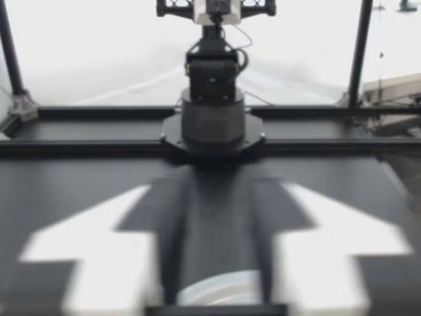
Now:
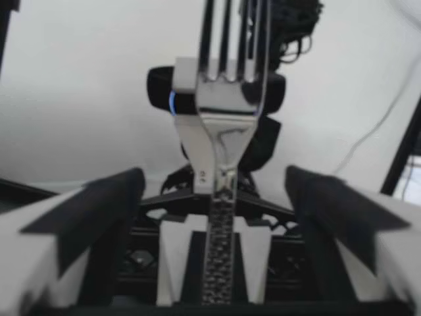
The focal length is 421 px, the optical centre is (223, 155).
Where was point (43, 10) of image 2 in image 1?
out of view
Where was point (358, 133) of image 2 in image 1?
out of view
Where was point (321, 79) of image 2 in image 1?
out of view
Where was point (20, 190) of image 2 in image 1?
[60, 111]
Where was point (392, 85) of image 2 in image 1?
out of view
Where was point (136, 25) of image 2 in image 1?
out of view
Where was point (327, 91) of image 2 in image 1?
out of view
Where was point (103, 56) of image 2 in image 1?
out of view
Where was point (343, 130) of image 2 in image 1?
out of view
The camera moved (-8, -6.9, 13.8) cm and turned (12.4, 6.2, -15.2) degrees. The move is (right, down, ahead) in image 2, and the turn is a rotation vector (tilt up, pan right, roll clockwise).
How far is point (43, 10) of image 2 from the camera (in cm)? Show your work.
In image 1: out of view, so can't triangulate
Depth by eye ≈ 76.5 cm
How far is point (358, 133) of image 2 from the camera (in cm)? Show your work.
In image 1: out of view, so can't triangulate
Depth by eye ≈ 88.0 cm
